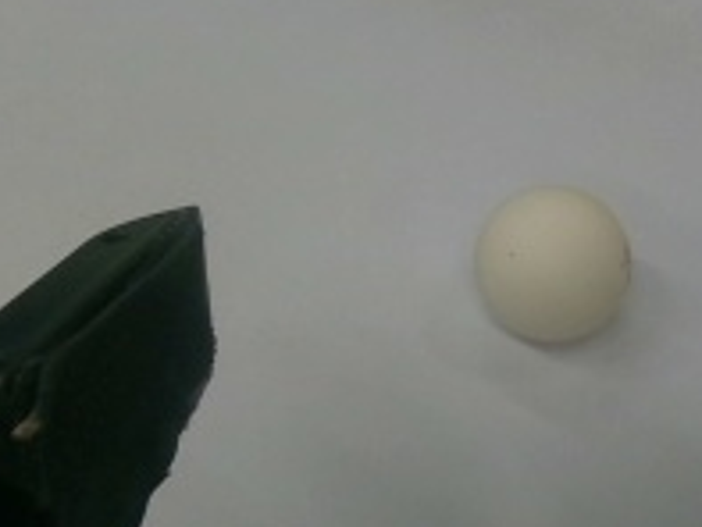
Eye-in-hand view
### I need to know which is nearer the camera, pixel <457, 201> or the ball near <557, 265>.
ball near <557, 265>

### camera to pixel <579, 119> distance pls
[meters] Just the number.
0.260

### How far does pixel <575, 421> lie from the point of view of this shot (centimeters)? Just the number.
19.2

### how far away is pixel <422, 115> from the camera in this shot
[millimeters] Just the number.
273

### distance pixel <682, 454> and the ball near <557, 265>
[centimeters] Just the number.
5.5

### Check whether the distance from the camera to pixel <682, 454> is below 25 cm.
yes

